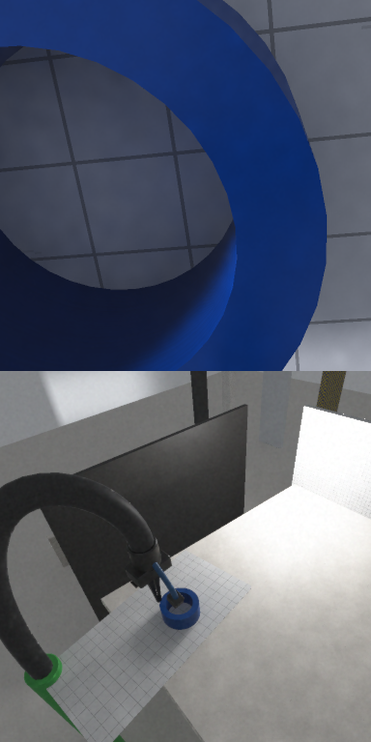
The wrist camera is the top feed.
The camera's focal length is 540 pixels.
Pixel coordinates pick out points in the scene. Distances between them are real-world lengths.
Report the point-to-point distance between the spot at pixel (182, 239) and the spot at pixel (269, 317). About 5.4 cm.
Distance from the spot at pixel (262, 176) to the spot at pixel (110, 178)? About 6.6 cm.
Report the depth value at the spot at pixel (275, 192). About 9.7 cm.
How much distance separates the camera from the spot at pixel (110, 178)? About 15.2 cm.
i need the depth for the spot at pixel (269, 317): About 10.6 cm.
